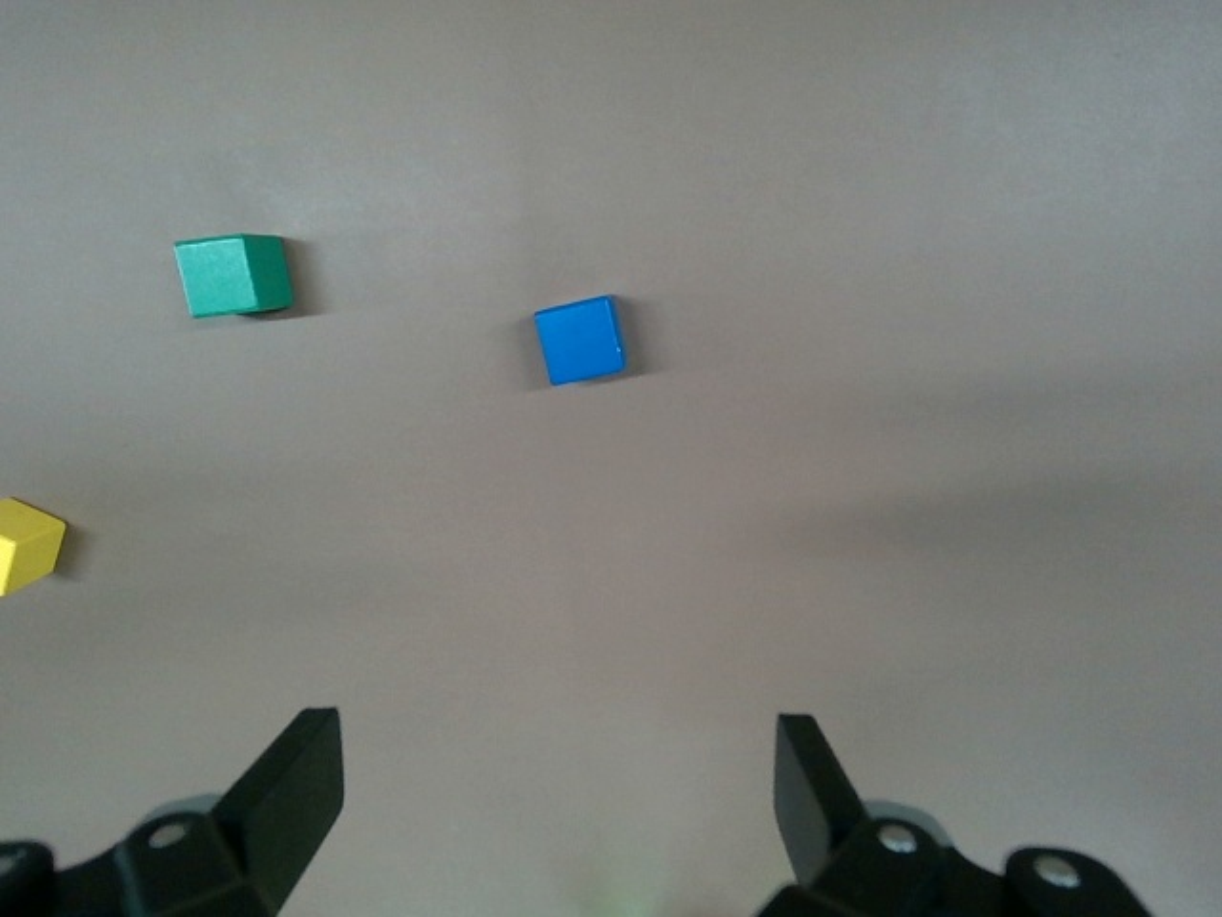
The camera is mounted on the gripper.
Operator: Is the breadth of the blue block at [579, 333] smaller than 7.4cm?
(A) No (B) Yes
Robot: B
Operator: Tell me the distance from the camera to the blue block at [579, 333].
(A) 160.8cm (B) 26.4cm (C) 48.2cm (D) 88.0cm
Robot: C
